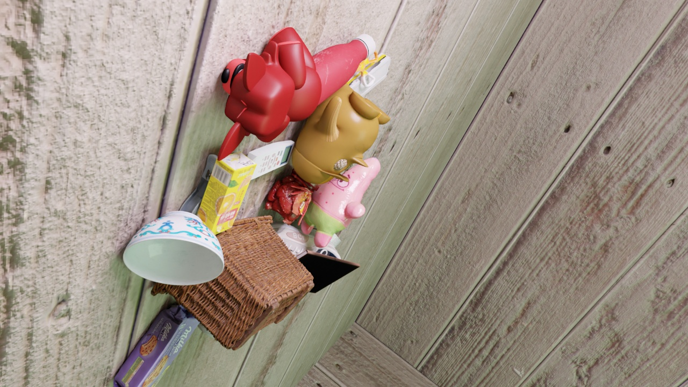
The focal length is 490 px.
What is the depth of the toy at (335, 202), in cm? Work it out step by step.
Edge pixels: (301, 231), (380, 165)
Real size ≈ 22.8 cm
Apparent size = √((380 − 301)² + (231 − 165)²) = 103 px
Depth = focal length × real size / apparent size = 490 × 22.8 / 103 = 108.5 cm
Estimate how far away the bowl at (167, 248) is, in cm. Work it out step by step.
Edge pixels: (123, 254), (223, 254)
Real size ≈ 15.4 cm
Apparent size = 223 − 123 = 100 px
Depth = focal length × real size / apparent size = 490 × 15.4 / 100 = 75.5 cm
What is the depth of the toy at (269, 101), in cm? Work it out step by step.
Edge pixels: (217, 154), (321, 89)
Real size ≈ 17.2 cm
Apparent size = √((321 − 217)² + (154 − 89)²) = 123 px
Depth = focal length × real size / apparent size = 490 × 17.2 / 123 = 68.5 cm
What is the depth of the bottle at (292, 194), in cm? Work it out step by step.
Edge pixels: (310, 184), (283, 221)
Real size ≈ 9.9 cm
Apparent size = √((310 − 283)² + (221 − 184)²) = 46 px
Depth = focal length × real size / apparent size = 490 × 9.9 / 46 = 105.5 cm
